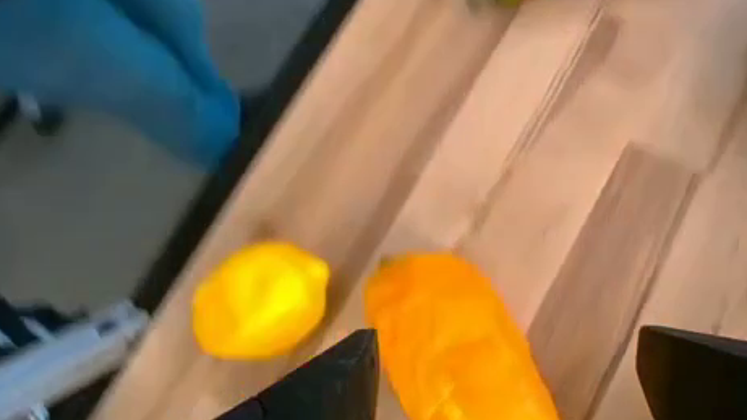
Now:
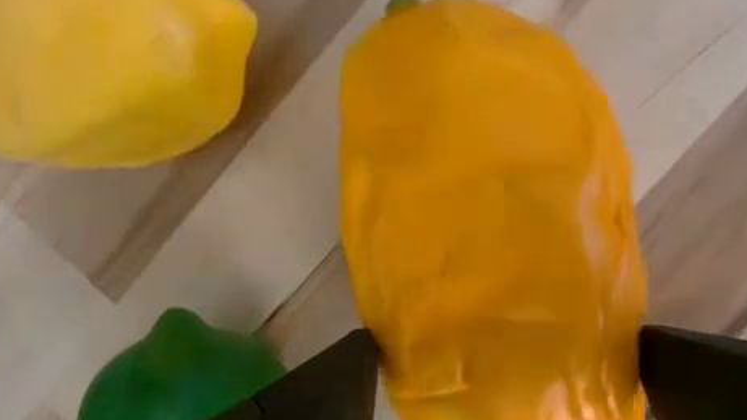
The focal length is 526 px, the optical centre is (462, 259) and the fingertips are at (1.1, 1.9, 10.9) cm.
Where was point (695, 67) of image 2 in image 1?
[548, 238]
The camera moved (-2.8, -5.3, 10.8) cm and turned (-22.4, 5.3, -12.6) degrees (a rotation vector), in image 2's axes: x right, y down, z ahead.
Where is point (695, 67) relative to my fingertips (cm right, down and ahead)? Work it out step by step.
In image 1: (548, 238)
Lens distortion: small
Corrected for the turn = (548, 238) rotated by (22.4, -5.3, 12.6) degrees = (531, 37)
Parallax in x = 531 - 695 = -164 px
Pixels from centre = 531 - 462 = 69 px
Depth = (focal length × move right - pixels from centre × move ahead) / parallax = (526 × (-2.8) - 69 × 10.8) / (-164) = (-1472.8 - 745.2) / (-164) = -2218 / (-164) = 13.5 cm
Right of the camera = (x - centre x) × depth / focal length = (695 - 462) × 13.5 / 526 = 6.0 cm
Down from the camera = (y - centre y) × depth / focal length = (67 - 259) × 13.5 / 526 = -4.9 cm
From the fingertips = (right, down, depth) - fingertips = (6.0, -4.9, 13.5) - (1.1, 1.9, 10.9) = (4.9, -6.8, 2.6) cm
Between the fingers? no
